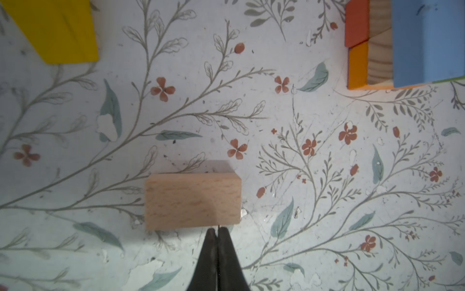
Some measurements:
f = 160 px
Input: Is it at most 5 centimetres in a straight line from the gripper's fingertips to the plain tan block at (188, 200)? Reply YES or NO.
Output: YES.
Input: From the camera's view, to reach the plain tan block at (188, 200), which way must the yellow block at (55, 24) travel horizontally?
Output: Right.
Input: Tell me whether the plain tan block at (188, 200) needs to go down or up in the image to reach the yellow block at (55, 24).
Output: Up.
